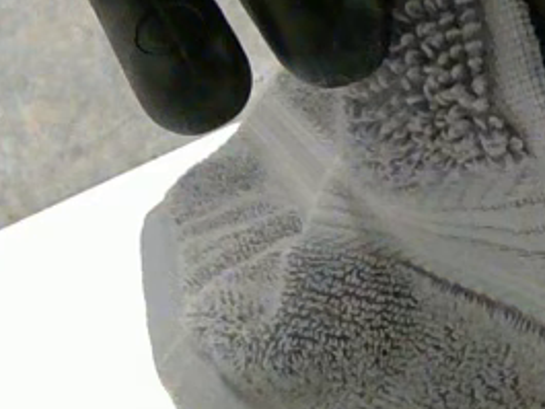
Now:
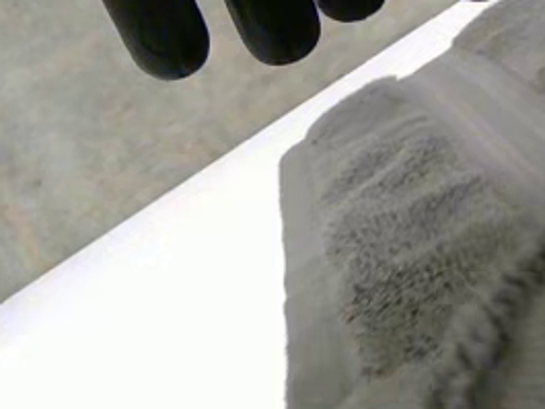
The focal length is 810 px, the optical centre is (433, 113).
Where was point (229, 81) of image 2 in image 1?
[41, 148]
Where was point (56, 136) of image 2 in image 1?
out of view
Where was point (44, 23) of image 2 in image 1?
out of view
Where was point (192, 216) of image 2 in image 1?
out of view
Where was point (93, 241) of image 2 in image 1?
out of view
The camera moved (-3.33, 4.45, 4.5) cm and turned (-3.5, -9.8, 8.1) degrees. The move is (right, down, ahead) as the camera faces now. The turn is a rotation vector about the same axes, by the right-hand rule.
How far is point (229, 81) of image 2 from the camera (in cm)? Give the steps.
Same point in image 1: (41, 148)
Lens distortion: small
With the camera's turn undone = (41, 148) rotated by (3.5, 9.8, -8.1) degrees = (205, 140)
Disparity in y = 140 − 81 = 59 px
Pixels from centre = 140 − 113 = 27 px
Depth = (focal length × move down − pixels from centre × move ahead) ÷ disparity = (810 × 4.45 − 27 × 4.5) ÷ 59 = (3604.5 − 121.5) ÷ 59 = 3483 ÷ 59 = 59.0 cm
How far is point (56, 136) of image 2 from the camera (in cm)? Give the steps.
Same point in image 1: out of view, so can't triangulate
Estimated depth ≈ 56.1 cm
